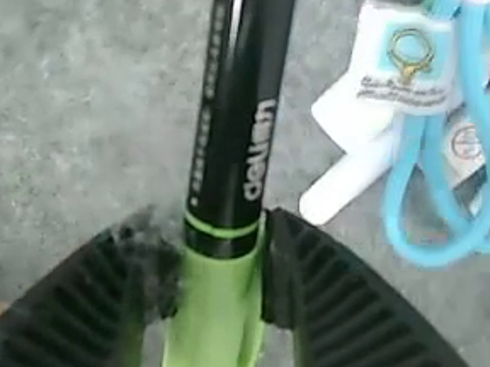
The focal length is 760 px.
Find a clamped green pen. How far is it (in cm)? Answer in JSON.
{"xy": [213, 333], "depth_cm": 12.8}
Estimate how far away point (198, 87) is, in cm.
22.8
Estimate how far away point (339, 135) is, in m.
0.22
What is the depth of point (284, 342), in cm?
25.7
